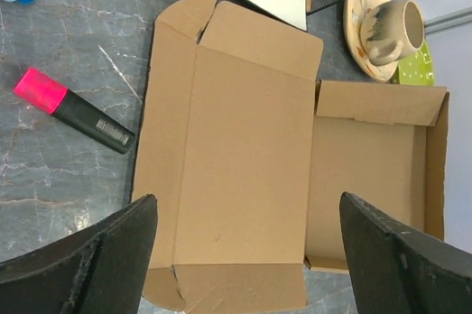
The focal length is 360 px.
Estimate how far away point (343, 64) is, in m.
0.622
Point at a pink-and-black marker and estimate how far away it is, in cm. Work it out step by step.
Position in the image: (36, 87)
Opposite edges: (22, 79), (131, 144)
Span in the image = sqrt((131 - 22)**2 + (144 - 79)**2) = 127 px
Real span ~ 10.5 cm
Distance from the camera = focal length * real span / span in the image = 360 * 10.5 / 127 = 29.8 cm
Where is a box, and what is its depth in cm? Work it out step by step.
Position in the image: (239, 161)
Opposite edges: (283, 310), (295, 29)
Span in the image = sqrt((295 - 283)**2 + (310 - 29)**2) = 281 px
Real span ~ 35.6 cm
Distance from the camera = focal length * real span / span in the image = 360 * 35.6 / 281 = 45.6 cm
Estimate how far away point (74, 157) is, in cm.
31.7
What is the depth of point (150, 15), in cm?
37.4
